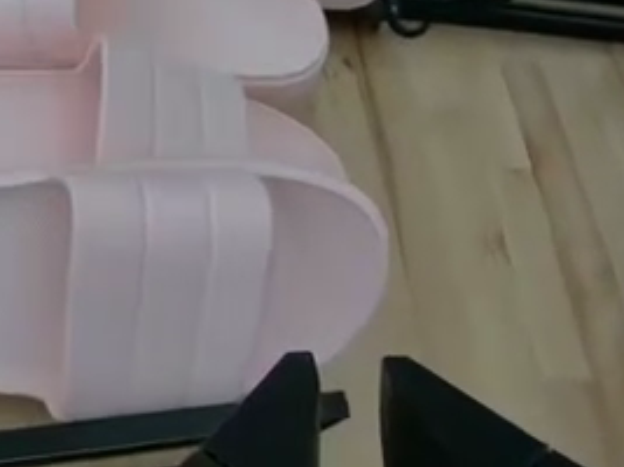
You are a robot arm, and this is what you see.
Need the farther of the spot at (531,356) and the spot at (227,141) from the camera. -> That would be the spot at (531,356).
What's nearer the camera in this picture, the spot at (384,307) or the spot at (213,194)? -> The spot at (213,194) is the nearer one.
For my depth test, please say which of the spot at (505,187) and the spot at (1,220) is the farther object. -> Farther: the spot at (505,187)
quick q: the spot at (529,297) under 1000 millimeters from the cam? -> Yes
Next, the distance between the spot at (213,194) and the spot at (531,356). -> Close to 350 millimeters.
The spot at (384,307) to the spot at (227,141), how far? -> About 238 millimeters apart.
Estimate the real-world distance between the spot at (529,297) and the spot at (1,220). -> 417 millimeters or so.
